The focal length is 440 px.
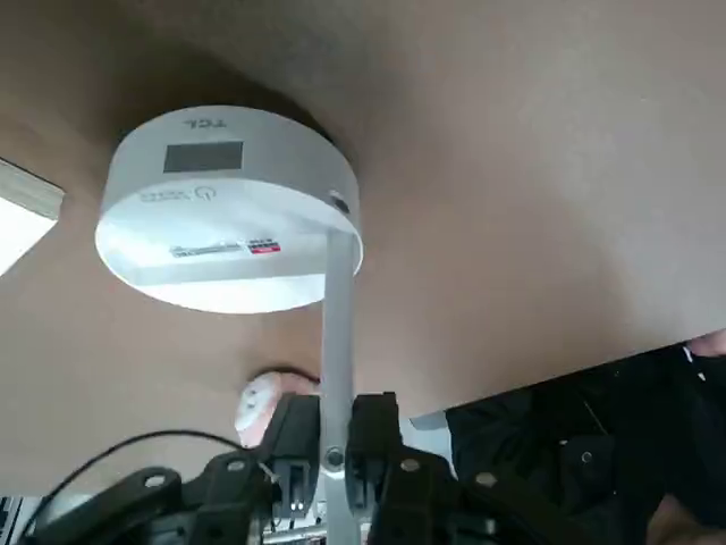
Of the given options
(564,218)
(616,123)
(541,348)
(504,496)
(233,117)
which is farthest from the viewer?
(541,348)

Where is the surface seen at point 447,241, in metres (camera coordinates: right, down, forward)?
(0.051, -0.023, 0.277)

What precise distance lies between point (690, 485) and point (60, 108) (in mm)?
851

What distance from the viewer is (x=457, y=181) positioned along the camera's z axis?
0.771ft

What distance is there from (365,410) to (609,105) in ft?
0.593

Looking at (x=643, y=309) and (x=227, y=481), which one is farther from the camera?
(x=643, y=309)

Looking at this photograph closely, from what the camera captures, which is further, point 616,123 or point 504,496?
point 616,123

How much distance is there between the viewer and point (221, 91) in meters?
0.178

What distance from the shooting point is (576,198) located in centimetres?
25.6

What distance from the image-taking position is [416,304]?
0.340m

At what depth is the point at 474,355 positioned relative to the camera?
43.9 cm

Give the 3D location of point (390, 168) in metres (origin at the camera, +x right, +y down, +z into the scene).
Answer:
(0.012, -0.055, 0.222)

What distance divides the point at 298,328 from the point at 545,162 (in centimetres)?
21.7

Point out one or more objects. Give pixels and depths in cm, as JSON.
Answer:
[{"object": "switch", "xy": [203, 194], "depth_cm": 15.2}]

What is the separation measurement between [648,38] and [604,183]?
3.37 inches

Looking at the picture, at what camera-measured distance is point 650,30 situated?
0.575ft

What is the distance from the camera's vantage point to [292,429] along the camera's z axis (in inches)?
4.98

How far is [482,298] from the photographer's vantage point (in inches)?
13.49
